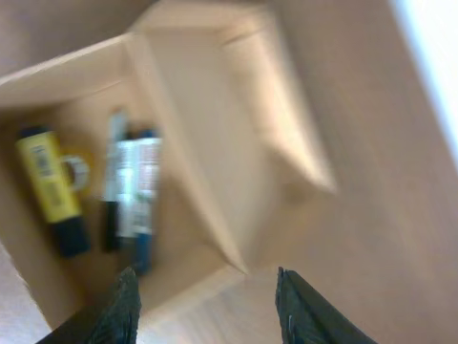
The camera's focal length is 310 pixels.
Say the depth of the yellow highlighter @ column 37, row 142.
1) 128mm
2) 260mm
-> 2)
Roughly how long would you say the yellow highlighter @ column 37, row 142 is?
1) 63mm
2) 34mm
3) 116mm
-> 3)
